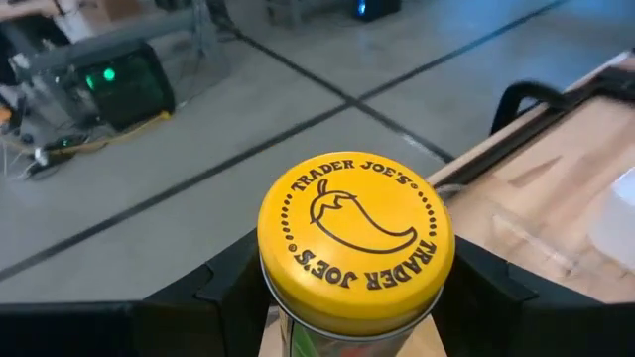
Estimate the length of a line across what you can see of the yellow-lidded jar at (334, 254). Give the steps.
Physical size ≈ 4.5 cm
Endpoints: (259, 254), (453, 254)
Apparent size = 453 − 259 = 194 px
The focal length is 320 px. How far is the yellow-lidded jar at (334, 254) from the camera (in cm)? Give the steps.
Distance = focal length × physical size ÷ apparent size = 320 × 4.5 ÷ 194 = 7.4 cm
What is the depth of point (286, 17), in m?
3.437
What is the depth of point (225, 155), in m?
2.036
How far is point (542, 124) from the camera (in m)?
0.501
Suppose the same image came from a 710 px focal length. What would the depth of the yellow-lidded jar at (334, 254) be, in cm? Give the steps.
Distance = focal length × physical size ÷ apparent size = 710 × 4.5 ÷ 194 = 16.5 cm
